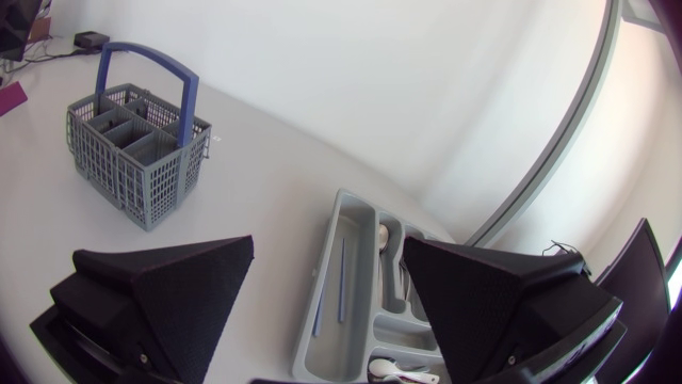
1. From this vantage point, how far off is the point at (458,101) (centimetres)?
The estimated depth of the point at (458,101) from the camera is 66.6 cm.
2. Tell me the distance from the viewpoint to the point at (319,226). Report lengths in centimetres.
The point at (319,226) has a depth from the camera of 45.2 cm.
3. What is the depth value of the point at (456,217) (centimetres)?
Measured from the camera, the point at (456,217) is 86.9 cm away.
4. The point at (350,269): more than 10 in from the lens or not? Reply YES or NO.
YES
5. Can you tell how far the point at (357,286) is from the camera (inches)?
From the lens, the point at (357,286) is about 14.1 in away.
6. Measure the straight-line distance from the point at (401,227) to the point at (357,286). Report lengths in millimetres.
The Euclidean distance from the point at (401,227) to the point at (357,286) measures 170 mm.
